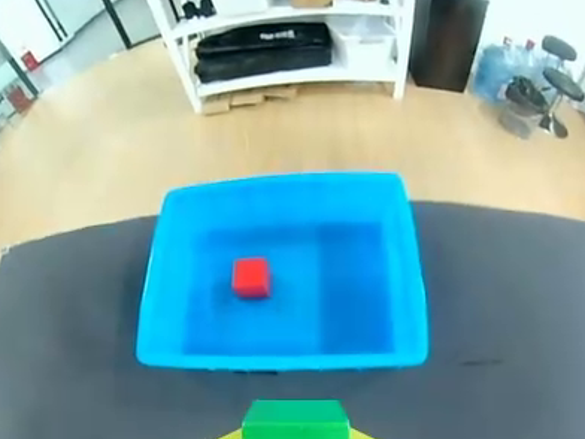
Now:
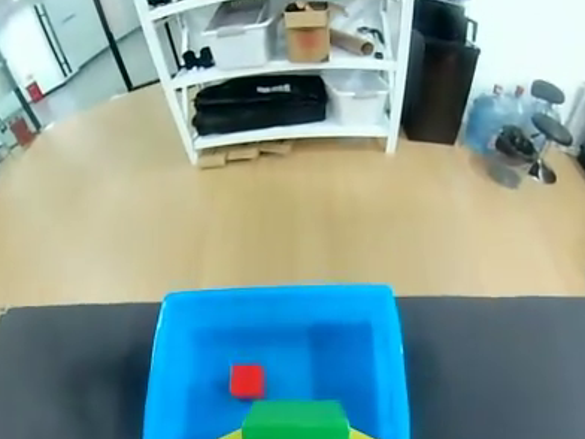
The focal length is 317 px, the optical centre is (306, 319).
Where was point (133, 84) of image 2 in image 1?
[132, 42]
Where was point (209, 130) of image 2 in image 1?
[212, 77]
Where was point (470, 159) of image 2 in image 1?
[480, 107]
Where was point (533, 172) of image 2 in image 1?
[544, 125]
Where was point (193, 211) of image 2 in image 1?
[197, 155]
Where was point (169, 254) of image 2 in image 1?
hidden
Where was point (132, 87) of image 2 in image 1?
[130, 45]
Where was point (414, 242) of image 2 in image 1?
[422, 183]
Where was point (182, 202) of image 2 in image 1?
[186, 148]
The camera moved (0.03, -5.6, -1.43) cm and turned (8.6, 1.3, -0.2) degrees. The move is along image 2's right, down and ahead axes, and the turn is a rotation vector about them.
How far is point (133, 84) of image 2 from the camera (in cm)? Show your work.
In image 1: (132, 42)
Lens distortion: too large to triangulate
Depth ≈ 217.0 cm
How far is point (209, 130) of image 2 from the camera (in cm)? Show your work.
In image 1: (212, 77)
Lens distortion: too large to triangulate
Depth ≈ 141.1 cm
